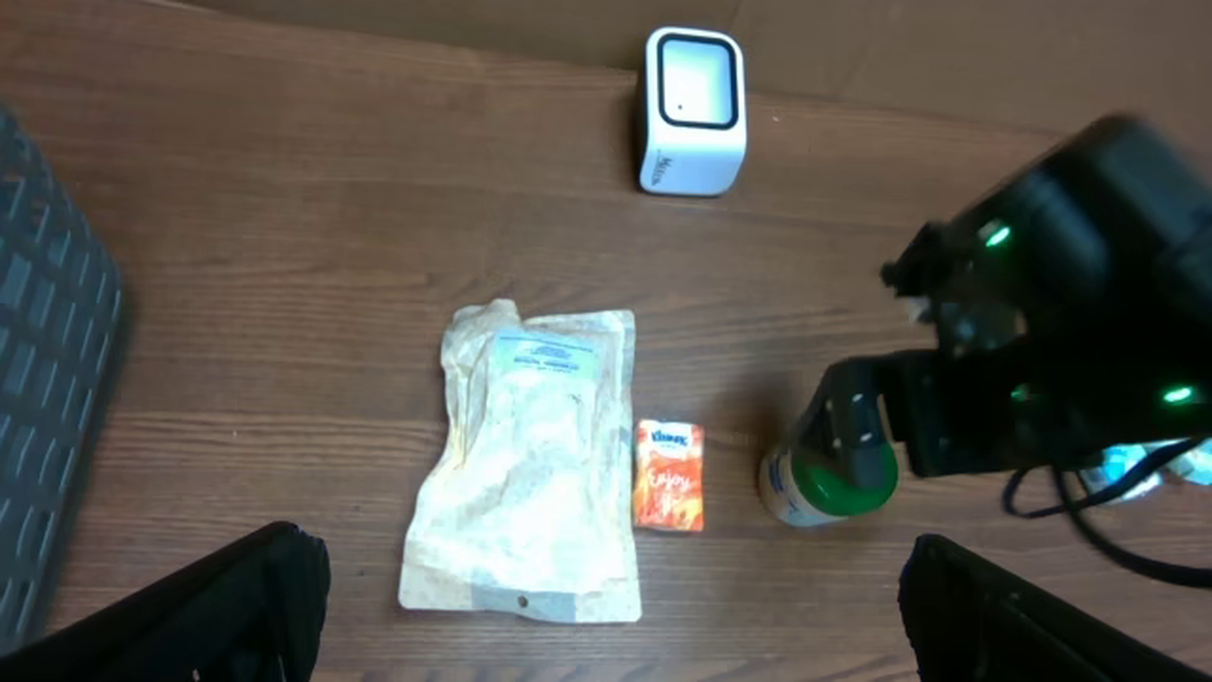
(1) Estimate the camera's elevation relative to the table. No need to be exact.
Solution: The camera is at 450 mm.
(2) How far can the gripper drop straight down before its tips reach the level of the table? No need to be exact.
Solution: I'd estimate 351 mm.
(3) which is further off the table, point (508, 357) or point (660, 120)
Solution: It's point (660, 120).
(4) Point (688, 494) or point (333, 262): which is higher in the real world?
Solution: Point (688, 494) is higher.
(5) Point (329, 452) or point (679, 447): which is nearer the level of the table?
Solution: It's point (329, 452).
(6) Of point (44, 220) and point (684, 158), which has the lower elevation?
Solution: It's point (684, 158).
